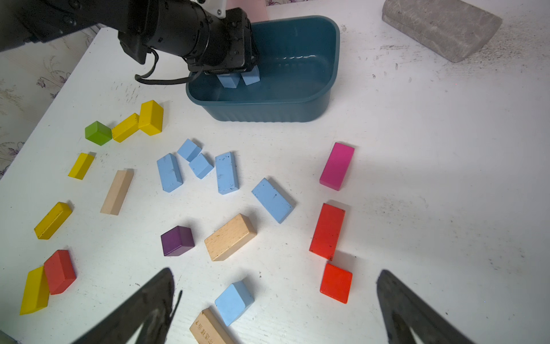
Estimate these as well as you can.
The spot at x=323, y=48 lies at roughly 13 inches from the camera.
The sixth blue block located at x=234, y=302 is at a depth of 9 inches.
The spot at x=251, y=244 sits 11 inches from the camera.
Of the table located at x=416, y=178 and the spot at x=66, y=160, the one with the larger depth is the spot at x=66, y=160.
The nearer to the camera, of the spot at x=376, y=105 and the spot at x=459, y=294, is the spot at x=459, y=294.
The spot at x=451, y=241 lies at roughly 9 inches from the camera.
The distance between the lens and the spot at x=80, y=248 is 13 inches.
